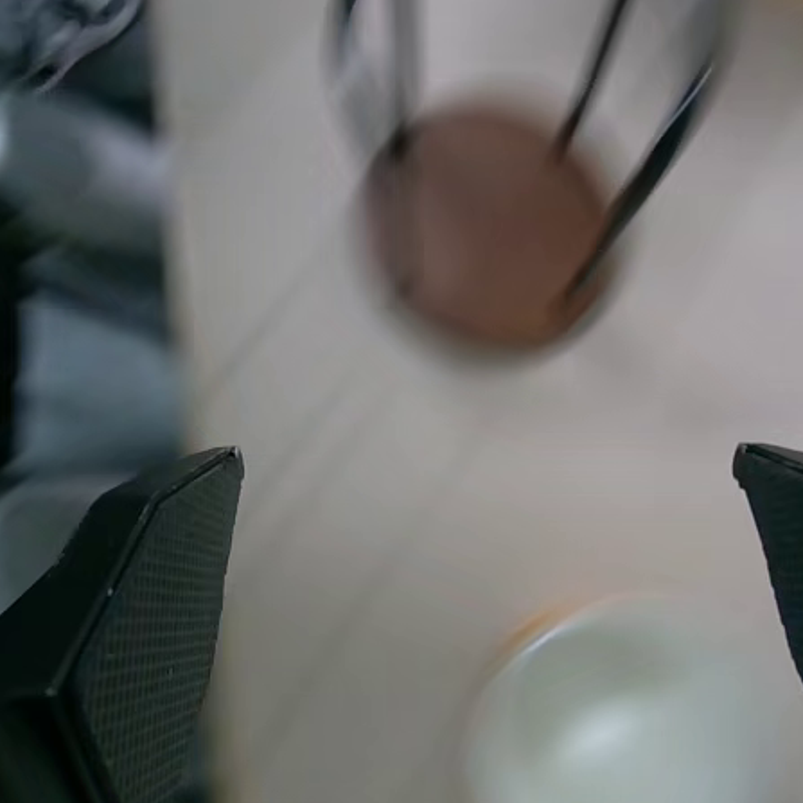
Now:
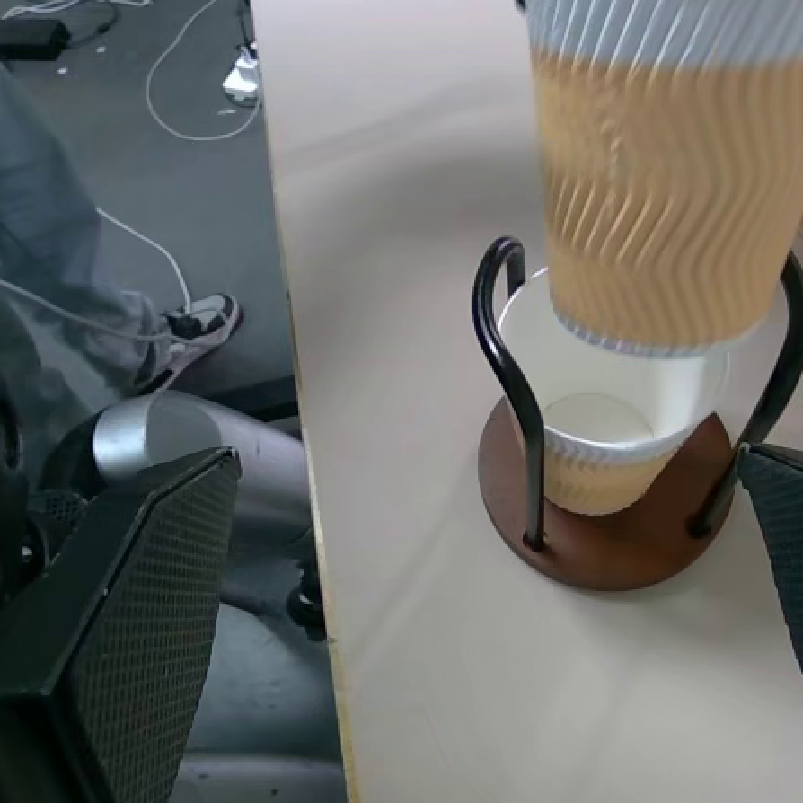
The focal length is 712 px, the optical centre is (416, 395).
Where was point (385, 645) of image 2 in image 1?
[236, 412]
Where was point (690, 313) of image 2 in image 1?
moved
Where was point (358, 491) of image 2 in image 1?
[224, 249]
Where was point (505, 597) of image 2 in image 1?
[364, 379]
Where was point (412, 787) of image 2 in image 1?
[249, 542]
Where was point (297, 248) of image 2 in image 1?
out of view
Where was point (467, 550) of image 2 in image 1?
[333, 327]
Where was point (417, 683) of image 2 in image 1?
[265, 451]
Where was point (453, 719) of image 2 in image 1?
[296, 487]
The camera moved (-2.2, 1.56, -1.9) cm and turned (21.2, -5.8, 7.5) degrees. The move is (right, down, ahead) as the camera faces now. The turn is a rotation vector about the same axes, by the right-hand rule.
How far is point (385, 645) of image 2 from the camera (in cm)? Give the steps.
Match in image 1: (236, 412)
Lens distortion: small
Without the rotation = (236, 412) rotated by (-21.2, 5.8, -7.5) degrees = (322, 708)
Disparity in x = 322 - 385 = -63 px
Pixels from centre = 322 - 416 = -94 px
Depth = (focal length × move right - pixels from centre × move ahead) / disparity = (712 × (-2.2) - (-94) × (-1.9)) / (-63) = (-1566.4 - 178.6) / (-63) = -1745 / (-63) = 27.7 cm
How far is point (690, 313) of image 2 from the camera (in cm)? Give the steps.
Match in image 1: it moved, so can't triangulate
Depth by eye ≈ 16.2 cm
